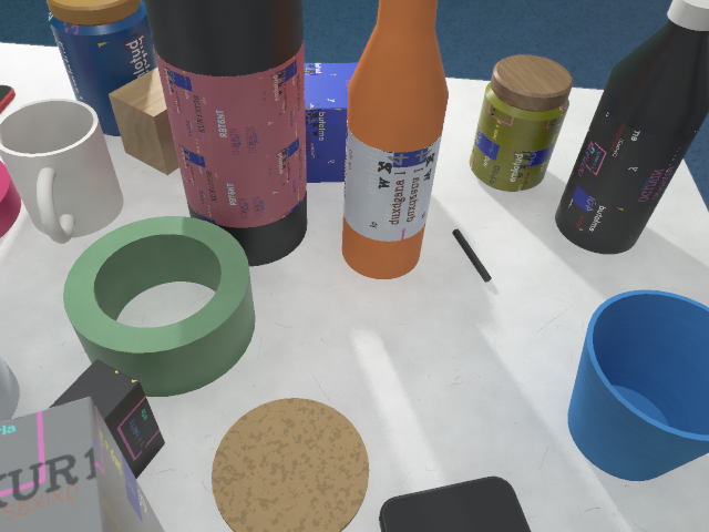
Input: Please verify whether the lens is less than 20 in from the bottle at <639, 133>. Return a boolean.
Output: true
Input: distance from camera to the coaster at <290, 469>? Reply in plain English.
Output: Roughly 13.4 in.
Input: Estimate the depth separation of the surface at <161, 183> relative to the surface at <130, 265>. Reply in plain English.
Output: That's about 4.0 in.
Input: Find the distance between the mug at <64, 170> and the camera. Reply in plain English.
Output: Around 16.3 in.
Input: Depth estimate for the cup at <649, 375>, please. Reply in plain English.
Output: 14.6 in or so.
